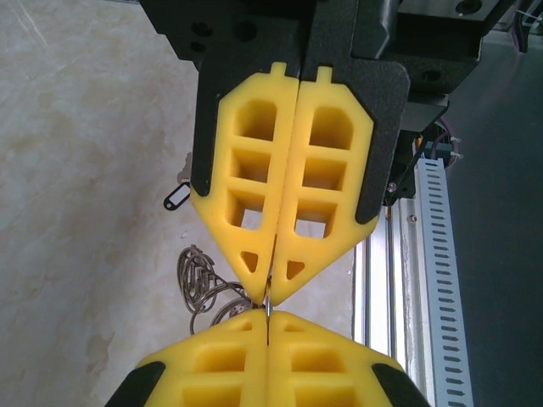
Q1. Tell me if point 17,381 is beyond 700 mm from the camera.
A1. no

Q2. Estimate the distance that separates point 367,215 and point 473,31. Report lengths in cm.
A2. 6.7 cm

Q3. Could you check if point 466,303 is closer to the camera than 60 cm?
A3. yes

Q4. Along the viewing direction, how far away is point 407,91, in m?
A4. 0.079 m

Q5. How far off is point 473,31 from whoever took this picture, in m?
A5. 0.099 m

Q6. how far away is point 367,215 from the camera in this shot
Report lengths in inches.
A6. 3.4 in

